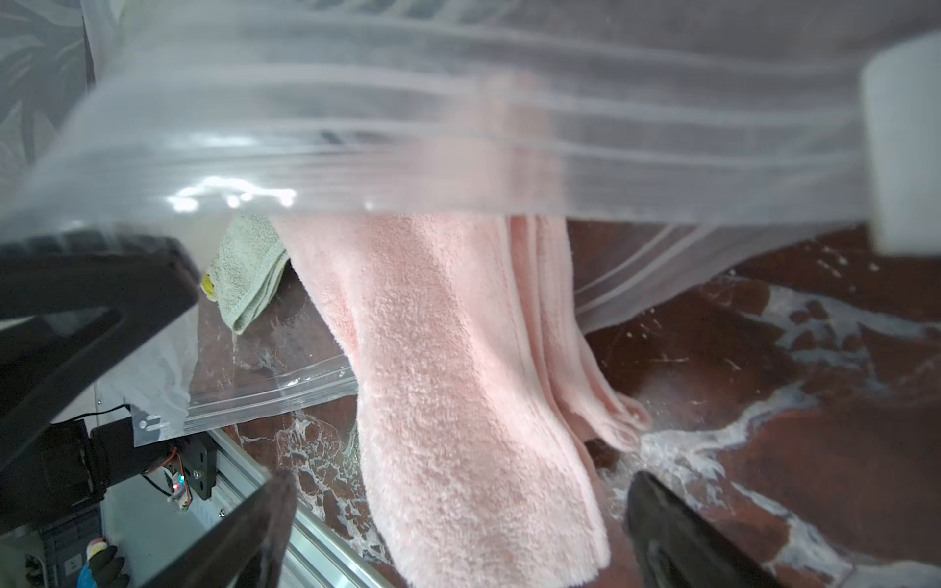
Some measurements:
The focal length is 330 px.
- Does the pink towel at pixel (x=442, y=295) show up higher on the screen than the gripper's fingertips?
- Yes.
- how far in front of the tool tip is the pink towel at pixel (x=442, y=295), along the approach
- About 0.073 m.
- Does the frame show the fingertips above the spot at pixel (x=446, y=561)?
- Yes.
